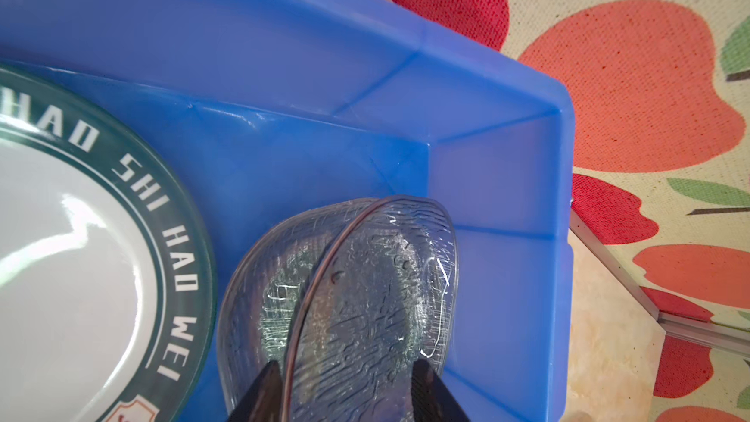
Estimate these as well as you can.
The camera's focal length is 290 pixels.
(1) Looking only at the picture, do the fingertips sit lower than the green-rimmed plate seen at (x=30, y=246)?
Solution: Yes.
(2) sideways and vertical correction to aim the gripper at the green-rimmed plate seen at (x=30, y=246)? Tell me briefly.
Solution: Adjust 12.8 cm left and 2.2 cm up.
